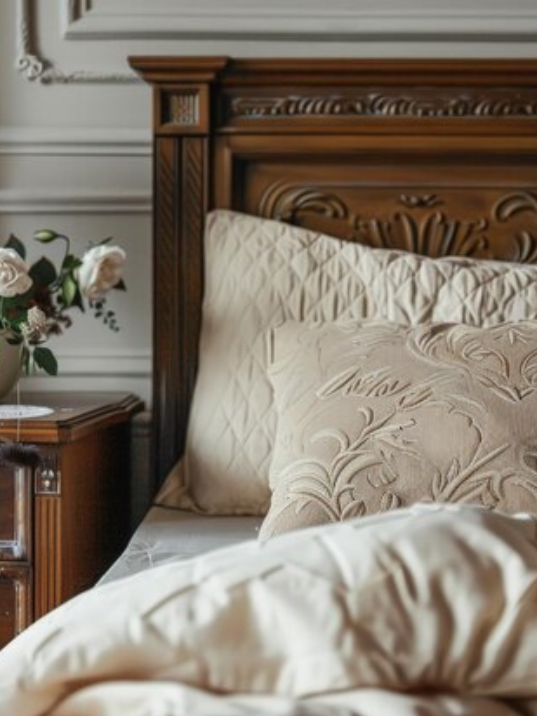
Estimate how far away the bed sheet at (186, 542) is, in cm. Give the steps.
Edges: (100, 578), (259, 531)
True span ≈ 27.0 cm
Span in pixels = sqrt((259 - 100)^2 + (578 - 531)^2) = 166 px
Focal length ≈ 1190 px
Depth = focal length * true span / span in pixels = 1190 * 27.0 / 166 = 193.6 cm
